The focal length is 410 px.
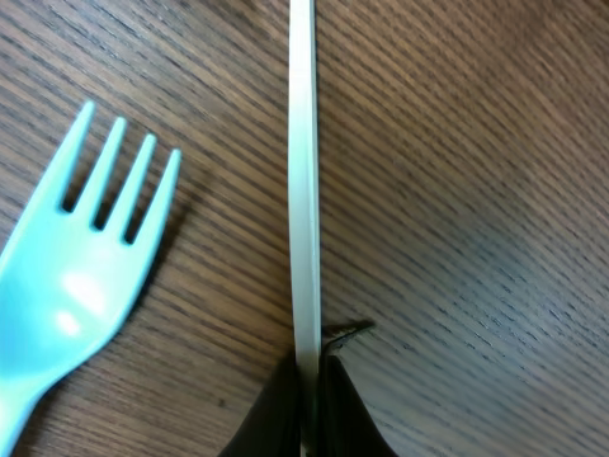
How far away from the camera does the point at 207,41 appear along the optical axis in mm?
77

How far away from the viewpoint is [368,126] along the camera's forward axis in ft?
0.28

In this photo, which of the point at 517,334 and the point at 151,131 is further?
the point at 517,334

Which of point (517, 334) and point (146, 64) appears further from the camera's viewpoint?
point (517, 334)

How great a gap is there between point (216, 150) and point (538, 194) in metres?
0.07

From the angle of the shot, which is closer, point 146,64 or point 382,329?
point 146,64

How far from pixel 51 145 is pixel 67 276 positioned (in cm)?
2.5

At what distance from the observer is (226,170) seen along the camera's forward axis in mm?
84

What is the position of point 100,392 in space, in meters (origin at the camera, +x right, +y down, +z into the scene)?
(-0.046, 0.038, 0.094)

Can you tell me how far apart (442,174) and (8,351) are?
0.10 meters

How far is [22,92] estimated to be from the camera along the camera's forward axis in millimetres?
76

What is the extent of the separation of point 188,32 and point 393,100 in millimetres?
42

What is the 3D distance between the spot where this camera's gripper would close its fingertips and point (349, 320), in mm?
16

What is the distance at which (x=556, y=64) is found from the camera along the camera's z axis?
86 millimetres

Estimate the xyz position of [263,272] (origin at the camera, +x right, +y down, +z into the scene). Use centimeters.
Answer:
(-0.9, 1.0, 9.1)

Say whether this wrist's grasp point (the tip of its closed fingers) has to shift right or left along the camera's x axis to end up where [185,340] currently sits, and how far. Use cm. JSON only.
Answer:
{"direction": "left", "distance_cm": 2.8}

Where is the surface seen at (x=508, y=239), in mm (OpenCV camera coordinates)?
(48, 3, 96)

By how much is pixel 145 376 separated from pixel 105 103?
60 millimetres

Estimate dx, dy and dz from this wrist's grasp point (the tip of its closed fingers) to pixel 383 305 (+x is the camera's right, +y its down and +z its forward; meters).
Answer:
(0.018, -0.016, 0.001)

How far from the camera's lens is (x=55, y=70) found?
0.08 m

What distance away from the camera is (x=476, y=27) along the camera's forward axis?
0.08 metres

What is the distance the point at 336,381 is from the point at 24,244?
0.213ft

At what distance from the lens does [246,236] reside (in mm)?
88

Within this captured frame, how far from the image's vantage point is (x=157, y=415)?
98mm
